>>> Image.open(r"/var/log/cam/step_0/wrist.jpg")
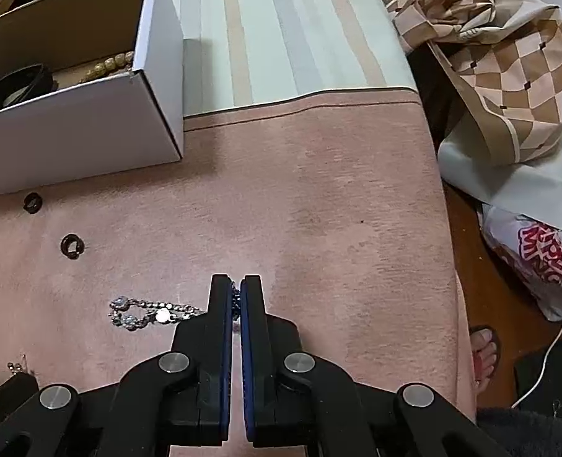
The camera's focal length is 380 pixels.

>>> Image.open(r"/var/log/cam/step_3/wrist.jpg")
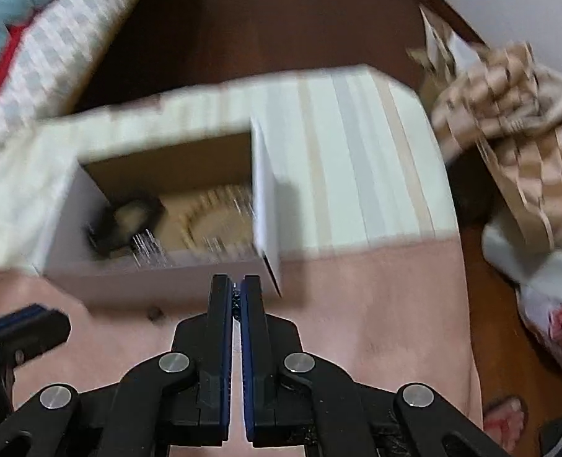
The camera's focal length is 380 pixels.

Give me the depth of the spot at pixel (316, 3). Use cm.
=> 142.3 cm
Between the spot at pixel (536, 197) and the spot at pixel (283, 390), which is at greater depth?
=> the spot at pixel (536, 197)
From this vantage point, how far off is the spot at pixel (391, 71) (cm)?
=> 110.2 cm
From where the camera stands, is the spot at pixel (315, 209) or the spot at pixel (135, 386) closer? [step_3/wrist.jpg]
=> the spot at pixel (135, 386)
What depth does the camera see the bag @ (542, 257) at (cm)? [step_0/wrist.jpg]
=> 44.2 cm
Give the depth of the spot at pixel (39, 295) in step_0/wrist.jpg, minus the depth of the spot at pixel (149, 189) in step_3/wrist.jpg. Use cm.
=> -17.4 cm
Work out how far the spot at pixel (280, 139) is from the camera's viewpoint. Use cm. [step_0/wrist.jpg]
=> 20.9 cm
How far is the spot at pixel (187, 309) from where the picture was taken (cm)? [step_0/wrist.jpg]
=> 17.3 cm
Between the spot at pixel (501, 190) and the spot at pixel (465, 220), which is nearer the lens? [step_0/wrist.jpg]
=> the spot at pixel (501, 190)
